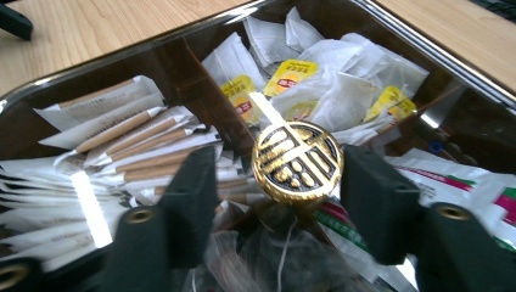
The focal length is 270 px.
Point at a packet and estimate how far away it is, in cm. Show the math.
Location: (68, 113)
Edges: (48, 120), (154, 86)
Size in pixels = √((154 − 48)² + (120 − 86)²) = 111 px
Physical size ≈ 6.3 cm
Depth = focal length × physical size / size in pixels = 270 × 6.3 / 111 = 15.3 cm
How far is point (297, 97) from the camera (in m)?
0.148
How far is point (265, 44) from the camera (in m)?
0.183
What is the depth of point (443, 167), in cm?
14.2
